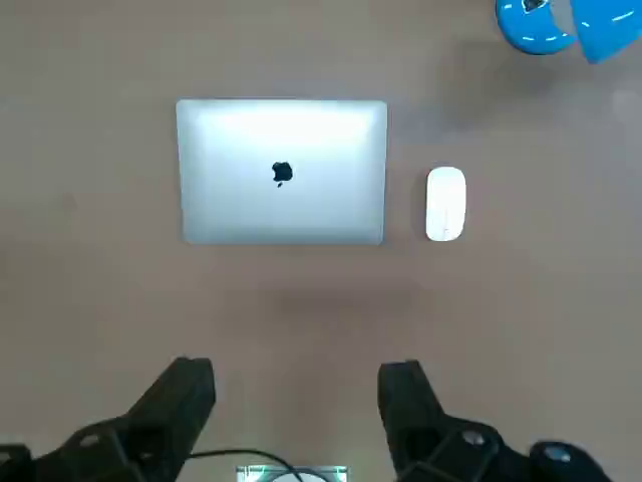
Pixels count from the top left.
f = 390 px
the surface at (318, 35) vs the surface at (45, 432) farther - The surface at (45, 432).
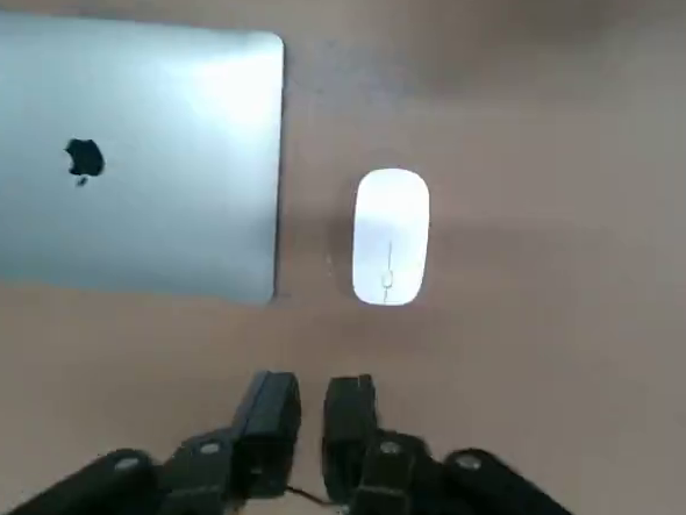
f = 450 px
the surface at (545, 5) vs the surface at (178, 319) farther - The surface at (178, 319).
